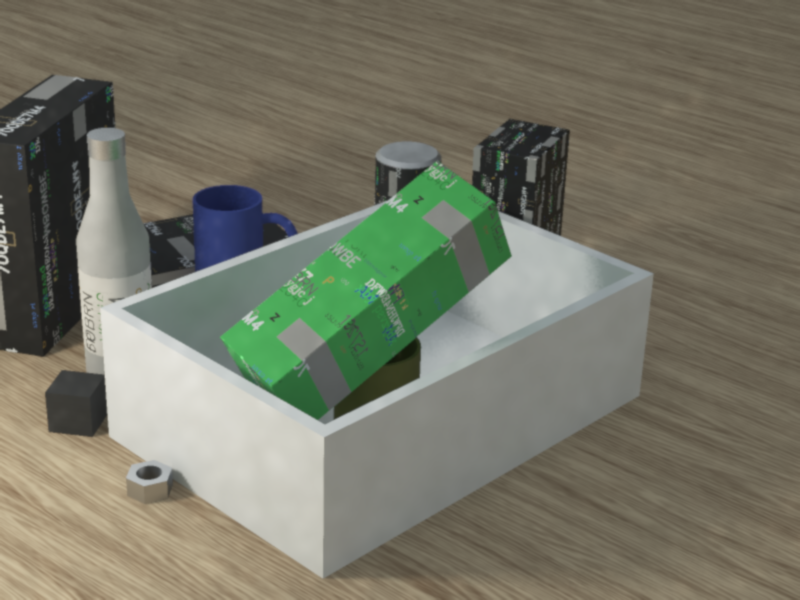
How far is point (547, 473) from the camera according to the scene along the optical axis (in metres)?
1.212

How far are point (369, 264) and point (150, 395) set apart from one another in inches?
8.01

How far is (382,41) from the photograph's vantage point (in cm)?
222.8

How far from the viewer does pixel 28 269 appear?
1.318 m

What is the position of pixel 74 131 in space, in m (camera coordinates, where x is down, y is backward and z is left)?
(-0.152, -1.353, 0.293)

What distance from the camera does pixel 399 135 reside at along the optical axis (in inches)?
74.11

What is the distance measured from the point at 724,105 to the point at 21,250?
106.4 centimetres

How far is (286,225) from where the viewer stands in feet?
4.715

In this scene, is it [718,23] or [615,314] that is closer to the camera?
[615,314]

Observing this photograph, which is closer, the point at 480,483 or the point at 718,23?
the point at 480,483

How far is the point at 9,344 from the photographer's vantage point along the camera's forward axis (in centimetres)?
136.0

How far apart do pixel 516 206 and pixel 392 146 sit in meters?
0.181

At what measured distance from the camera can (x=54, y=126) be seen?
1.313m

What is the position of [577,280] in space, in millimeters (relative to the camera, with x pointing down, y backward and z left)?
(-17, -1321, -156)

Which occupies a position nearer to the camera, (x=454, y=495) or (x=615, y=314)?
(x=454, y=495)

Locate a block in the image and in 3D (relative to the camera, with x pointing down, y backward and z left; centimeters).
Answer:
[76,403], at (8.5, -122.8, 26.5)

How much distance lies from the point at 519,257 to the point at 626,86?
0.785 metres

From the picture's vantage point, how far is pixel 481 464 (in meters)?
1.181
